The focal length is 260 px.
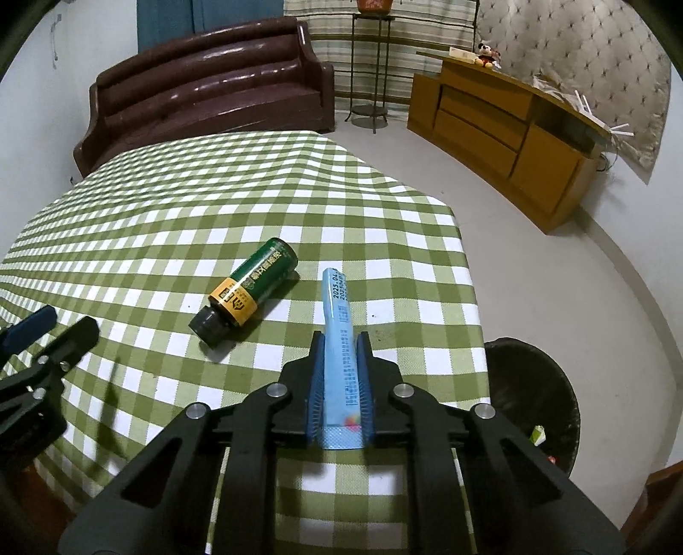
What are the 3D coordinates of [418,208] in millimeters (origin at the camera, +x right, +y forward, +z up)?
(63, 207, 57)

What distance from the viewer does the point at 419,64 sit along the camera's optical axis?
1.526 m

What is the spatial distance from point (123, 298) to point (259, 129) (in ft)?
5.619

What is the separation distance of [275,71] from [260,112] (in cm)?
52.3

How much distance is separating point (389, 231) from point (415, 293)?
53mm

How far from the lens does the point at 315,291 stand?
0.155 metres

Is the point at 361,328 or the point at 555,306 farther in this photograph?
the point at 555,306

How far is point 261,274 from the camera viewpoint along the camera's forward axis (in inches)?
5.38

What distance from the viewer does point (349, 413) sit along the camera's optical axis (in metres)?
0.100

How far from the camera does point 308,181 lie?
9.54 inches

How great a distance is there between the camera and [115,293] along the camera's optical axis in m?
0.151

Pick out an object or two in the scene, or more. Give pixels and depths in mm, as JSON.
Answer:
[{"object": "bin", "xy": [534, 393], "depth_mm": 238}, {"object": "desk", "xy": [128, 205], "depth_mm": 224}, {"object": "blue wrapper", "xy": [340, 325], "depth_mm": 126}]

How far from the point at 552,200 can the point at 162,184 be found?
1513 millimetres

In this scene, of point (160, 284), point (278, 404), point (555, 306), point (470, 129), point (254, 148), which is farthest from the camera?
point (470, 129)

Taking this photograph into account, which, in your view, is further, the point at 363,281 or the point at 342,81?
the point at 342,81

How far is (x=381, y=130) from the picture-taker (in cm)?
178.9

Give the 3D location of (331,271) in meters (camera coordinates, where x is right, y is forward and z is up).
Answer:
(-0.006, 0.150, 0.003)

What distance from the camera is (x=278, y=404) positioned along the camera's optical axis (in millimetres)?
72
